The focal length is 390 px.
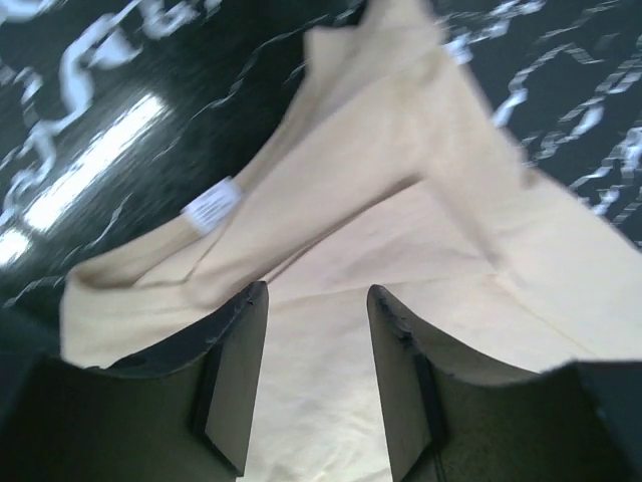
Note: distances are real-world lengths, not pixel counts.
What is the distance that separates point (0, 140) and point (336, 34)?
190 millimetres

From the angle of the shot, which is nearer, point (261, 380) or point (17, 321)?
point (17, 321)

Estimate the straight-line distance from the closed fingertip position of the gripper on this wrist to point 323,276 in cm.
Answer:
10.4

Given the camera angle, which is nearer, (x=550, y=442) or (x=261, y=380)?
(x=550, y=442)

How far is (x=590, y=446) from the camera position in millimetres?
33

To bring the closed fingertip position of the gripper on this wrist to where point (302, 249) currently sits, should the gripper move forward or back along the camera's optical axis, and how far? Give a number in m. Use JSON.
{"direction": "forward", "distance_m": 0.096}

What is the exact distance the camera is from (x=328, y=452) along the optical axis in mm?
300

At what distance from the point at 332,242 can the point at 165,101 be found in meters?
0.126

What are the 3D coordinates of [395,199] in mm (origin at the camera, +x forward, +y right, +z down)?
(256, 48, -30)

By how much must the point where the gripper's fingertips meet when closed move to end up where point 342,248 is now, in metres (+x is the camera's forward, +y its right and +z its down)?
(0.103, 0.015, -0.017)

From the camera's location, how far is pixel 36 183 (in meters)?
0.207

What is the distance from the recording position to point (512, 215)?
0.289 m

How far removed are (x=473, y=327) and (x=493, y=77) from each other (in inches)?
7.32

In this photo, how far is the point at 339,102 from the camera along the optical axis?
237mm

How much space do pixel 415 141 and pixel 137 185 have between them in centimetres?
17.2

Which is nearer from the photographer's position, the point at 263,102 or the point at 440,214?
the point at 263,102

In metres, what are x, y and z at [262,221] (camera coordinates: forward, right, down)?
(0.235, -0.036, -0.014)

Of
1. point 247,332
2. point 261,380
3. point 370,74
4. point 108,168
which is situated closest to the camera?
point 247,332

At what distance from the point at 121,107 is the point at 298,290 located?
145 mm

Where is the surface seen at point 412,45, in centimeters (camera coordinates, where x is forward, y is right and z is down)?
(23.7, 5.5, -12.1)

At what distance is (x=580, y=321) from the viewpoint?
13.45 inches

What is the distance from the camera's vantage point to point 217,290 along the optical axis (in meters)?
0.241

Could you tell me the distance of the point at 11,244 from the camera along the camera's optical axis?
210 mm

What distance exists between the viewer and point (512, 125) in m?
0.278

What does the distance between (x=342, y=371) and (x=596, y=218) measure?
0.237 metres

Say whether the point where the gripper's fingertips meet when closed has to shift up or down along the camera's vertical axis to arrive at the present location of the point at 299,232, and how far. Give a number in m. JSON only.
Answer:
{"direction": "up", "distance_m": 0.027}

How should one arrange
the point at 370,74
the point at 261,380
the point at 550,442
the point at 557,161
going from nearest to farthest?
the point at 550,442, the point at 370,74, the point at 261,380, the point at 557,161
